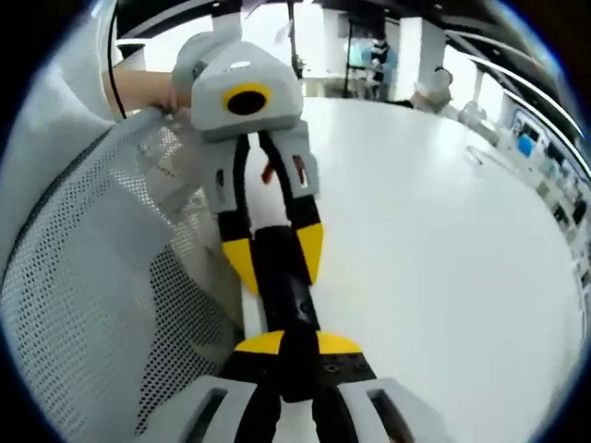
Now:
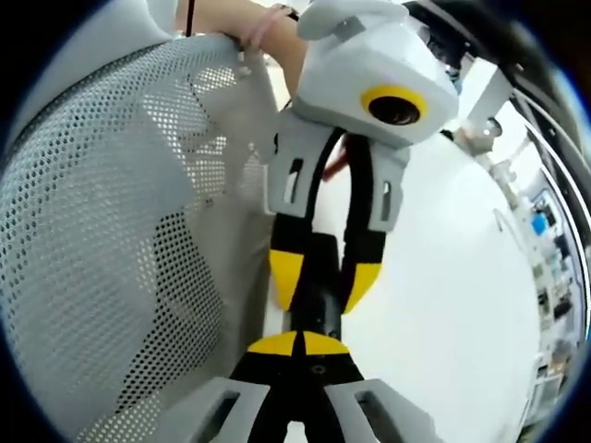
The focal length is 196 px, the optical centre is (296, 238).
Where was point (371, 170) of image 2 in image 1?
[279, 153]
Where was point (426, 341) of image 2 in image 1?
[431, 292]
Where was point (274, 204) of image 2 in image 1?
[214, 208]
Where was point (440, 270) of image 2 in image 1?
[423, 221]
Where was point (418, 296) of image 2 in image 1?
[405, 251]
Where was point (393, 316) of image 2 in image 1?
[381, 277]
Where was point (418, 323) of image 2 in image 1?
[415, 277]
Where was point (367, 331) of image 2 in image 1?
[354, 299]
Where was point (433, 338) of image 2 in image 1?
[440, 287]
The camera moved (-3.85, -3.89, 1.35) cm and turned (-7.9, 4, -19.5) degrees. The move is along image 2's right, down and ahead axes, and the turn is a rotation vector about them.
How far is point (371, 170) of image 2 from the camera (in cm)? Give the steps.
In image 1: (279, 153)
Lens distortion: too large to triangulate
Depth: about 10.4 cm
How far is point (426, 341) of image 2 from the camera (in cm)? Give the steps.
In image 1: (431, 292)
Lens distortion: too large to triangulate
Depth: about 14.9 cm
